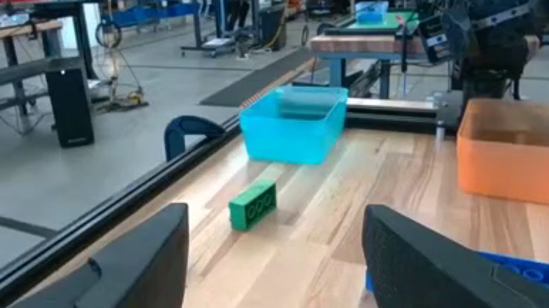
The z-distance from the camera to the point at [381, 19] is 206.1 centimeters.
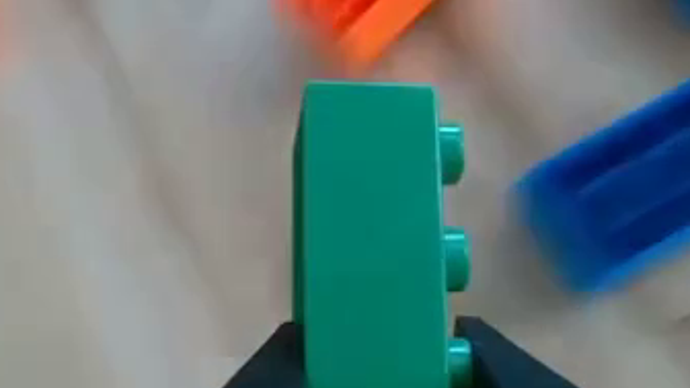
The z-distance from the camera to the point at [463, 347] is 9.2 centimeters.
